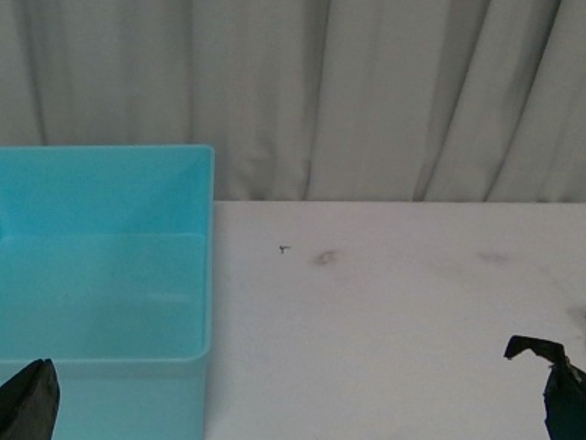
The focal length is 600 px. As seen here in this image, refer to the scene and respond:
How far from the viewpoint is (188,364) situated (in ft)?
1.047

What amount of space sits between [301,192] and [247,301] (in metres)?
0.172

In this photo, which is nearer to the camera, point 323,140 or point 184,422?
point 184,422

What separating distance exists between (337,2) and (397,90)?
10.9 cm

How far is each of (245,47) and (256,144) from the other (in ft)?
0.339

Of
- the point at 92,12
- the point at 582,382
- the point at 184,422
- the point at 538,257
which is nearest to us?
the point at 582,382

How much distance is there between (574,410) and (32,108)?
593mm

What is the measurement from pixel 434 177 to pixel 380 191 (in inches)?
2.42

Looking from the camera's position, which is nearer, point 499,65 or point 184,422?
point 184,422

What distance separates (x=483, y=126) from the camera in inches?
25.71

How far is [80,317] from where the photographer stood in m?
0.498

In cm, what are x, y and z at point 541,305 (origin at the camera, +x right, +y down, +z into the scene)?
(22.9, 8.0, 57.6)

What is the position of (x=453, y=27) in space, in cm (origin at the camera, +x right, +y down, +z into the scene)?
(15.4, -18.6, 60.4)

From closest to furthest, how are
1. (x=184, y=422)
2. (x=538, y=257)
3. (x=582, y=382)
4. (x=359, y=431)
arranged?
(x=582, y=382), (x=184, y=422), (x=359, y=431), (x=538, y=257)

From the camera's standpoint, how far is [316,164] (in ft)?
2.139

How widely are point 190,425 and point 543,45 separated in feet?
1.662

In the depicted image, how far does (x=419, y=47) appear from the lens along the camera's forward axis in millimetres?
600

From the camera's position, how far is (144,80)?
0.591 meters

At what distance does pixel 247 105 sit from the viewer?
2.005ft

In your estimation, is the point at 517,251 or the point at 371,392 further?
the point at 517,251

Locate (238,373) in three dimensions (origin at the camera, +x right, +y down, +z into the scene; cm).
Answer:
(-4.3, 11.9, 46.0)

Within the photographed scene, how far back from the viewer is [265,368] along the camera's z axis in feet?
1.529

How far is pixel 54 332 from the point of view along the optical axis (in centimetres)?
48.1
